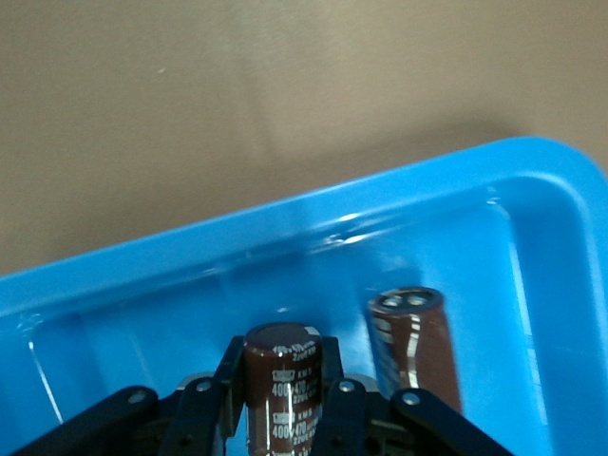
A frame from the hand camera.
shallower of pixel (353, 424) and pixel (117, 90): pixel (353, 424)
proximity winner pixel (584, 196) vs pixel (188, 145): pixel (584, 196)
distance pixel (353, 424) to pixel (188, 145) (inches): 4.7
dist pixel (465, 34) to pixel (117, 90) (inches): 5.7
